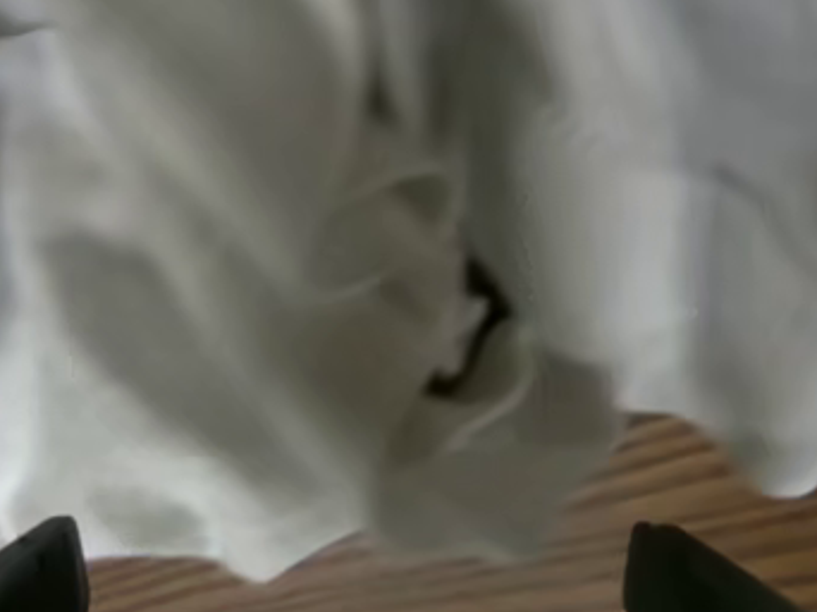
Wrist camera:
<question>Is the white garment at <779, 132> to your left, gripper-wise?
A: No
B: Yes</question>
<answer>A</answer>
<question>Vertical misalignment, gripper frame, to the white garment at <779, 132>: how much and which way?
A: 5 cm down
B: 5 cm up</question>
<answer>B</answer>
